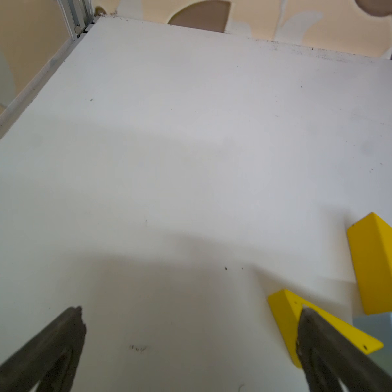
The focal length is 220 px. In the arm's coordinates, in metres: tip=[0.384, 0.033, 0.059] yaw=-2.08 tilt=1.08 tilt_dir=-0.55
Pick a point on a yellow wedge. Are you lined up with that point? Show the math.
Yellow wedge: pixel (284, 313)
Spot straight below the gripper: (184, 330)
Error right in the picture ≈ 0.058 m
Error up in the picture ≈ 0.007 m
Picture right, in the arm's axes = (cos(yaw), sin(yaw)) = (cos(-2.08), sin(-2.08)) = (-0.487, -0.873)
Picture up, in the arm's axes = (-sin(yaw), cos(yaw)) = (0.873, -0.487)
Move = error right × picture right + error up × picture up = 0.058 × (-0.487, -0.873) + 0.007 × (0.873, -0.487) = (-0.022, -0.054) m
Goal = tip + move = (0.384, 0.033) + (-0.022, -0.054) = (0.362, -0.021) m
Distance to move = √((-0.022)² + (-0.054)²) = 0.058 m
Lined up (within 0.02 m)? 0.058 ≥ 0.02, so no
